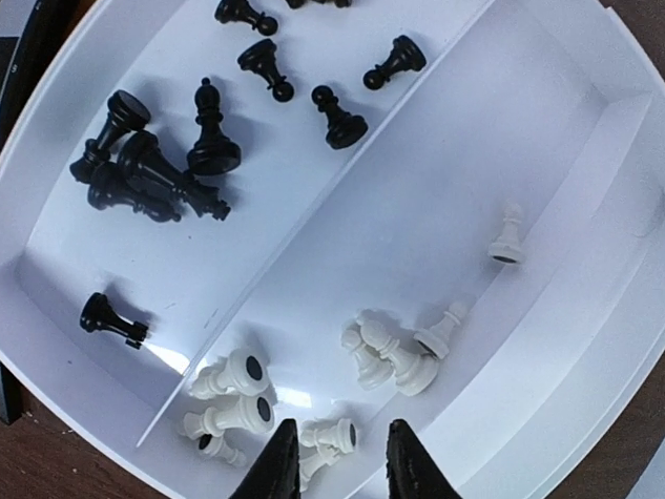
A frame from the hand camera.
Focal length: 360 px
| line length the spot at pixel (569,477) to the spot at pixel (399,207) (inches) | 9.1 |
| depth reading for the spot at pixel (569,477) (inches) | 7.0 |
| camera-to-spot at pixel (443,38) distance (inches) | 5.0 |
